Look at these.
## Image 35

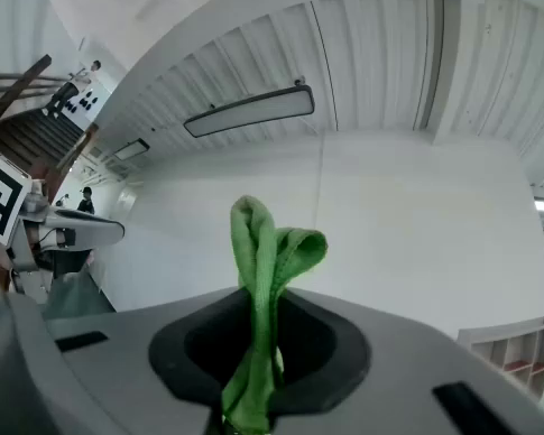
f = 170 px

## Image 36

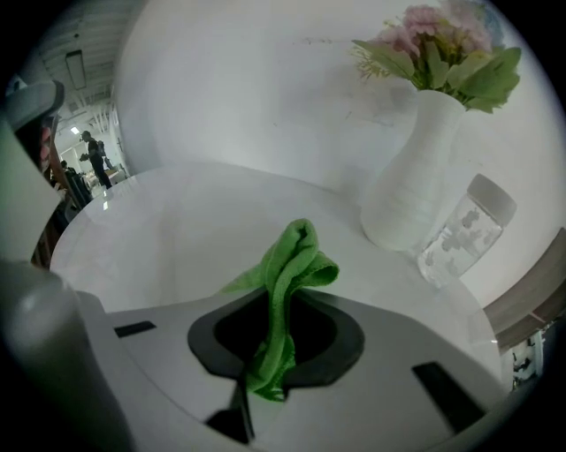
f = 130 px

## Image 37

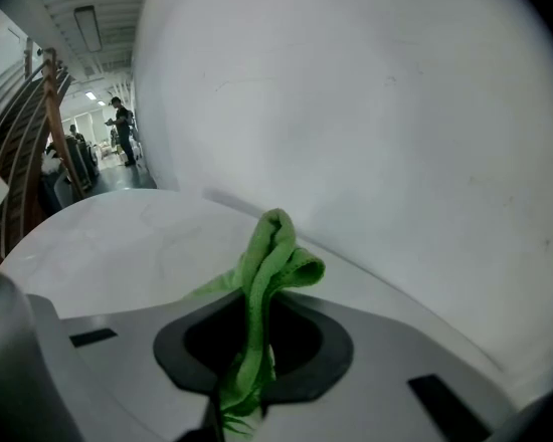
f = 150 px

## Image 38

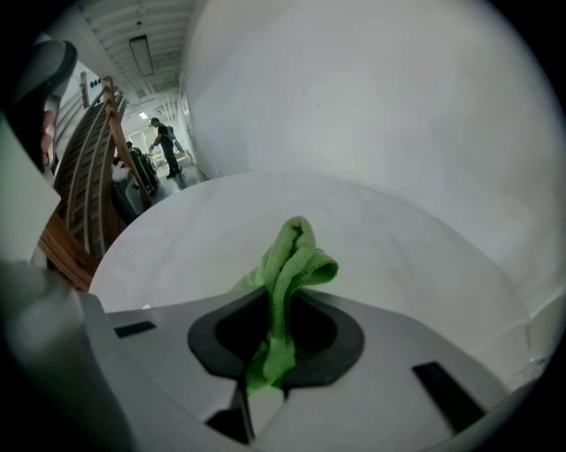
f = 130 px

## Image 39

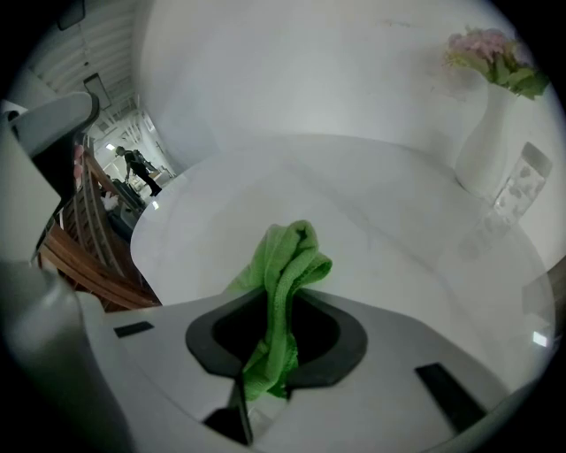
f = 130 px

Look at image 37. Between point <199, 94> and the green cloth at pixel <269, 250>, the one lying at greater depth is point <199, 94>.
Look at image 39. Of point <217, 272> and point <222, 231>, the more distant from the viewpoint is point <222, 231>.
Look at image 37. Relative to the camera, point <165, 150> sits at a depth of 0.6 meters.
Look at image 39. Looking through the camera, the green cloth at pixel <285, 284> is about 0.1 meters away.
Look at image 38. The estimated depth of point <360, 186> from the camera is 0.3 meters.
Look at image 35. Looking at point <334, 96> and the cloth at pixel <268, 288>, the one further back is point <334, 96>.
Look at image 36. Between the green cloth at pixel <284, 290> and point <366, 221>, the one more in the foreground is the green cloth at pixel <284, 290>.
